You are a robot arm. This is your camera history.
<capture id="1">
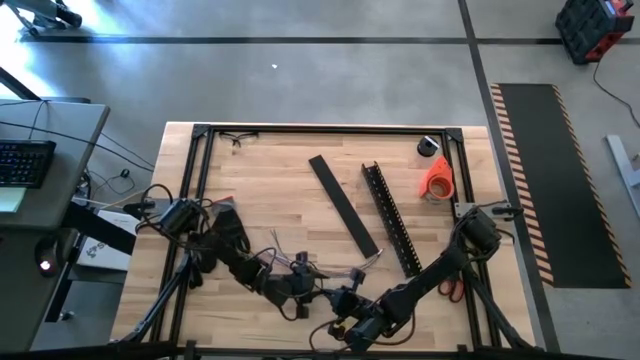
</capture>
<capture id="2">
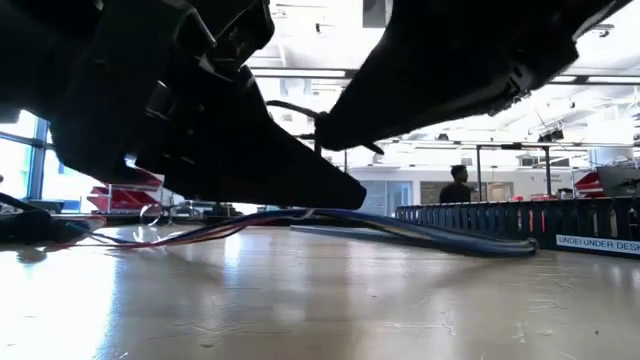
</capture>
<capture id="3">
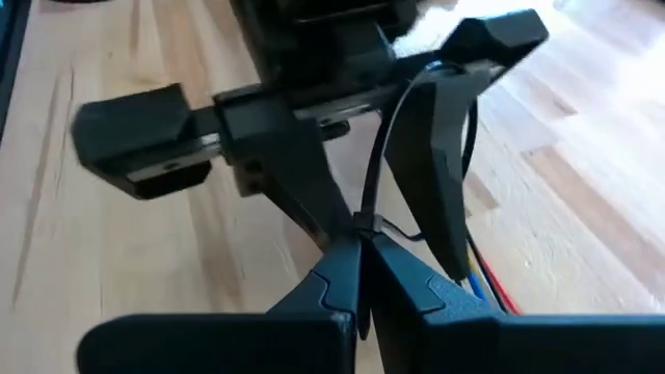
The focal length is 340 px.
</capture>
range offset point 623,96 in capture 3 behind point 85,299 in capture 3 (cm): 14.7
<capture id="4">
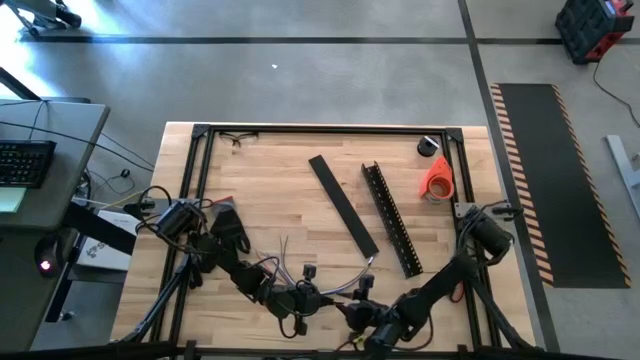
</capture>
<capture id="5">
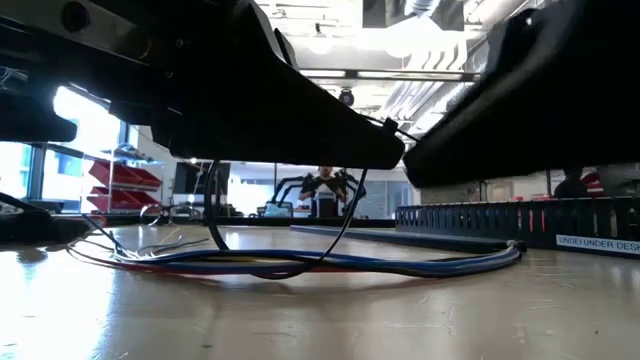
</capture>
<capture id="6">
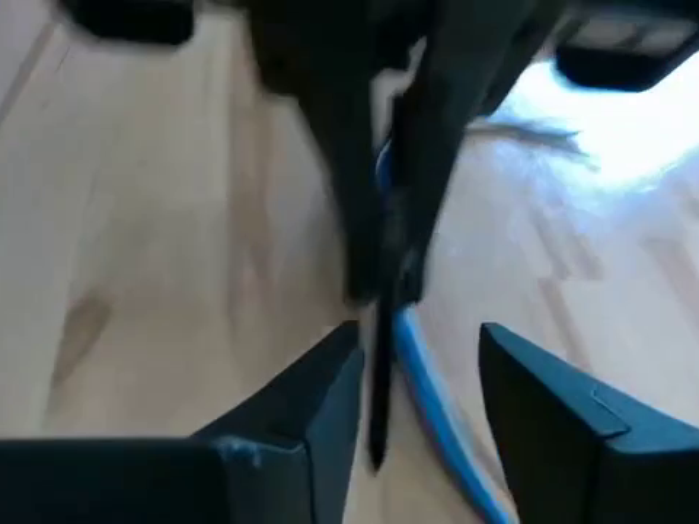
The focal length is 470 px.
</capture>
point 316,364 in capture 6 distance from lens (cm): 7.9
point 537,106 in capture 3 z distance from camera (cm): 28.0
